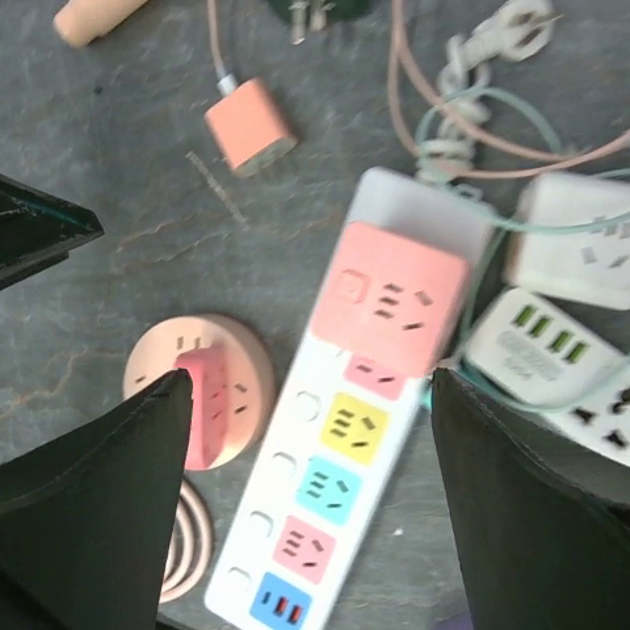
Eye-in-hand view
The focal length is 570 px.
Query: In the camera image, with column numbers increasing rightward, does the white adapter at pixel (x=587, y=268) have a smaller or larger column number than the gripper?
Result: Larger
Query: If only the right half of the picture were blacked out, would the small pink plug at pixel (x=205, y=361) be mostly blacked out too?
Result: No
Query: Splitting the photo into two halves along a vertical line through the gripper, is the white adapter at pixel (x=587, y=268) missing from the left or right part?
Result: Left
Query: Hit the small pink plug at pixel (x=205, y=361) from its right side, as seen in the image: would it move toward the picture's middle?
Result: No
